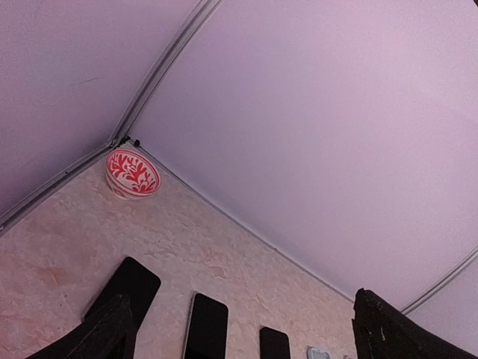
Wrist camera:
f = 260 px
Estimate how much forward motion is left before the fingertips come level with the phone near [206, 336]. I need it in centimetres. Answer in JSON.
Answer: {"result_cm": 15.4}
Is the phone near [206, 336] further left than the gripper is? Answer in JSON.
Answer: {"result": true}
